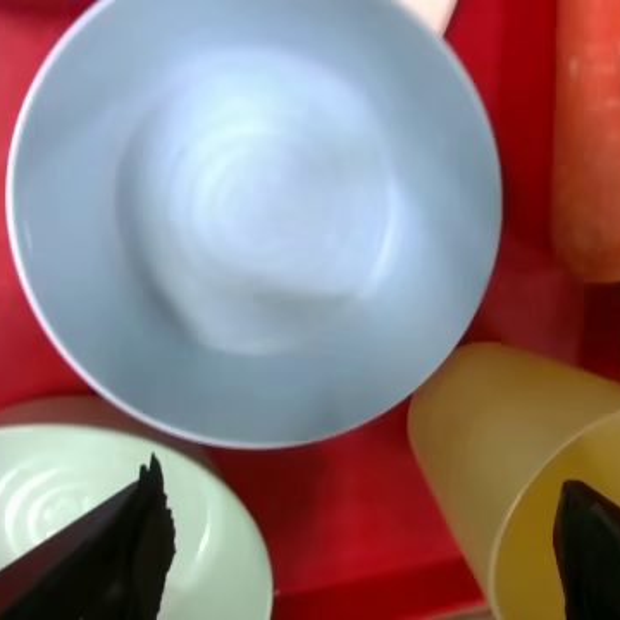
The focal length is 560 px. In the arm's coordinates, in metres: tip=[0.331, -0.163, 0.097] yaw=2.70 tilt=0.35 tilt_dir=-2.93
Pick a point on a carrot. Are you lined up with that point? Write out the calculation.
Carrot: pixel (607, 183)
Spot straight below the gripper: (282, 346)
Error right in the picture ≈ 0.104 m
Error up in the picture ≈ 0.053 m
Picture right, in the arm's axes = (cos(yaw), sin(yaw)) = (cos(2.70), sin(2.70)) = (-0.904, 0.427)
Picture up, in the arm's axes = (-sin(yaw), cos(yaw)) = (-0.427, -0.904)
Move = error right · picture right + error up · picture up = 0.104 · (-0.904, 0.427) + 0.053 · (-0.427, -0.904) = (-0.117, -0.004) m
New position = tip + move = (0.331, -0.163) + (-0.117, -0.004) = (0.214, -0.167) m
Distance to move = √((-0.117)² + (-0.004)²) = 0.117 m
Lined up (within 0.02 m)? 0.117 ≥ 0.02, so no
